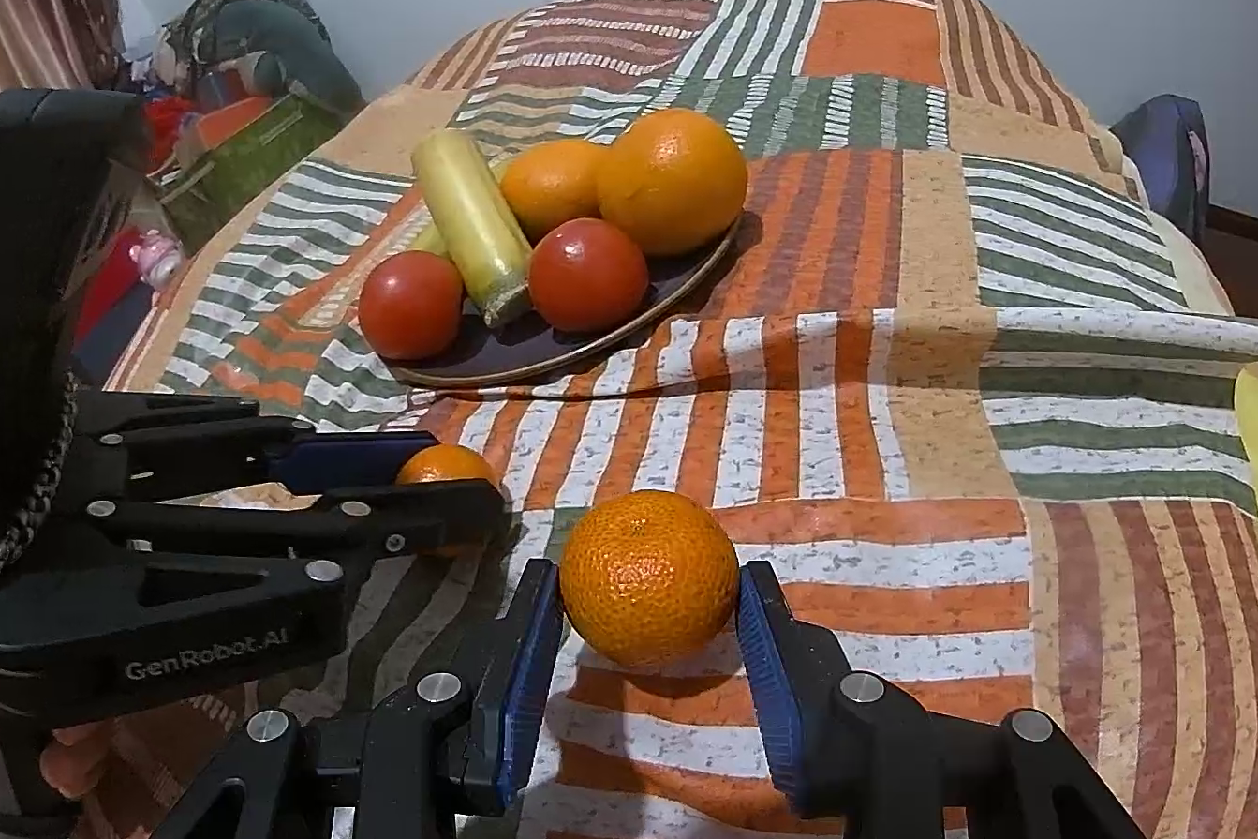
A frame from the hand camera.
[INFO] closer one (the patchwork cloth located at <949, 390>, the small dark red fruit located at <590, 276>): patchwork cloth
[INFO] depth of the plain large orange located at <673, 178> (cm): 21.0
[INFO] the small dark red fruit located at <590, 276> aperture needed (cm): 4.7
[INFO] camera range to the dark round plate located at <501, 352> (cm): 24.2
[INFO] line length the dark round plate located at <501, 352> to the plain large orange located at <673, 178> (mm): 102
